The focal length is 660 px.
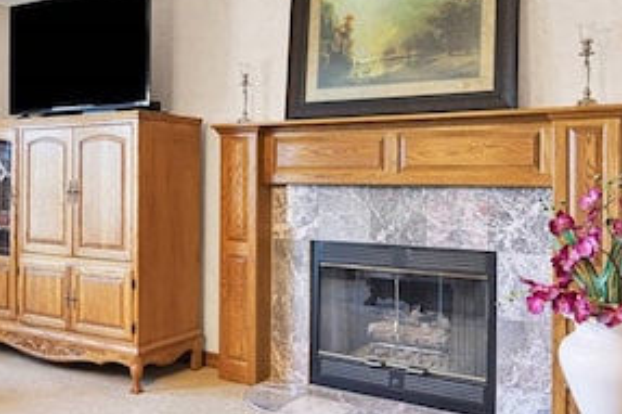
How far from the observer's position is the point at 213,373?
406 cm

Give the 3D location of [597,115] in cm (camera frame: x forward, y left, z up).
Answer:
(285, -121, 39)

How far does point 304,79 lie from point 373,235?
97 centimetres

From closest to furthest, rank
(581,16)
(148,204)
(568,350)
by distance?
(568,350)
(581,16)
(148,204)

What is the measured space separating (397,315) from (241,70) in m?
1.75

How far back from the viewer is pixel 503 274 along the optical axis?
129 inches

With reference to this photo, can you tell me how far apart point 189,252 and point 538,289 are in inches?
90.7

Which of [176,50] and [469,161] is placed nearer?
[469,161]

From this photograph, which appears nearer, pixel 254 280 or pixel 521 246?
pixel 521 246

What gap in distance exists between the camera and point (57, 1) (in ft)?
14.3

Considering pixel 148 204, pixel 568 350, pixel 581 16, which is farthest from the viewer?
pixel 148 204

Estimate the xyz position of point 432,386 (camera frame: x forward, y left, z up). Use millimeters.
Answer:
(3480, -615, -916)

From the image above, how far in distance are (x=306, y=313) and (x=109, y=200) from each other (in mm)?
1324

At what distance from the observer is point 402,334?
3.67 meters

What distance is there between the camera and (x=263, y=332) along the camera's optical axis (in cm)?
389

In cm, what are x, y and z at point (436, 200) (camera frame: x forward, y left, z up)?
(340, -63, 4)

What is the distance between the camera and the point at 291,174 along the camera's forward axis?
12.2ft

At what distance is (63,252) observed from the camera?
403 centimetres

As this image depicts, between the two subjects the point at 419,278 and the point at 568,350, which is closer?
the point at 568,350

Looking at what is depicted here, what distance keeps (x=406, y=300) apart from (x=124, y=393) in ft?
5.38

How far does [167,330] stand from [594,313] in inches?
96.4

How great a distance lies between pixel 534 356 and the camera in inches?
126

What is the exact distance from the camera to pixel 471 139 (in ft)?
10.5
